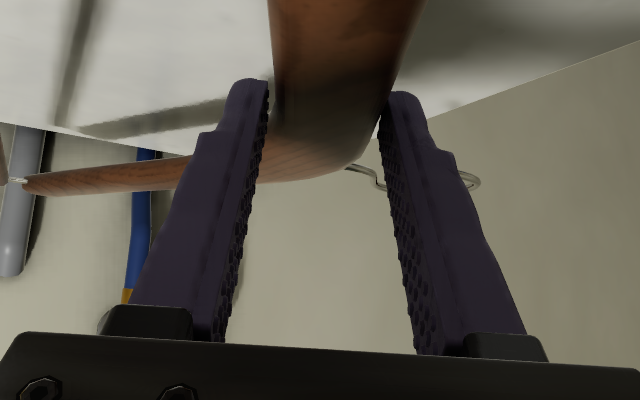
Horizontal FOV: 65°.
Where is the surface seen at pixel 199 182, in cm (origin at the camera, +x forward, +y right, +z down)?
(10.9, -2.6, -0.4)

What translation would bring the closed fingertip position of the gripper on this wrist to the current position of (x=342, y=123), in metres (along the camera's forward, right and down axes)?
(-0.011, 0.005, 0.007)

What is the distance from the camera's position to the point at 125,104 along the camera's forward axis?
1.158 ft

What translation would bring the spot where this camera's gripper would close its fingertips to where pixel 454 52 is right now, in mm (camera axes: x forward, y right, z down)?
(80, 64, -42)

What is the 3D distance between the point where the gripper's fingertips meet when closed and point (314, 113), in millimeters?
19

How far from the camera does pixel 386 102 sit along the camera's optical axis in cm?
15.7

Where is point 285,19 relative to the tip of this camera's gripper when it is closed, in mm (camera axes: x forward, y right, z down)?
(-68, -8, -5)

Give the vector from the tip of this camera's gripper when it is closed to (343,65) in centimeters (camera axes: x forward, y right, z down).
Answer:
(-5.2, 0.4, 0.0)

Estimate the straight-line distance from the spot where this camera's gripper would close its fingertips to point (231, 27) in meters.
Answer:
0.096

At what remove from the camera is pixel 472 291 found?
3.49 inches

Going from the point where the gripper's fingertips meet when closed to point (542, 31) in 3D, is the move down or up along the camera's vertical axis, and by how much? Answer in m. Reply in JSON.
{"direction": "up", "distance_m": 0.044}

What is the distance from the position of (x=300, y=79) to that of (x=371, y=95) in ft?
0.066

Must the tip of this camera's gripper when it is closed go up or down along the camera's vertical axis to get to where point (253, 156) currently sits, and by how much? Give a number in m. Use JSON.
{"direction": "down", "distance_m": 0.019}

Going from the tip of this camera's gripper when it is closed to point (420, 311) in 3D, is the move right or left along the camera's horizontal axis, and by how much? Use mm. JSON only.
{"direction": "right", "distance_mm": 18}

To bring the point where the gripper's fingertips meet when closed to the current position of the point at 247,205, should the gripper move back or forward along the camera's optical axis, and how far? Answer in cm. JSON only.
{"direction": "back", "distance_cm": 4.2}

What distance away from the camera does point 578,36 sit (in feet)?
0.731

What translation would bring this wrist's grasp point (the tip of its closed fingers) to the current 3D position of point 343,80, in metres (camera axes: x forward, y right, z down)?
(-0.043, 0.004, 0.001)

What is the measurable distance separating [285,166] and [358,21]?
0.126 m

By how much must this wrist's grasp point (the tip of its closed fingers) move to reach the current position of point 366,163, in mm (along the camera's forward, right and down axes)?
(480, 58, -17)
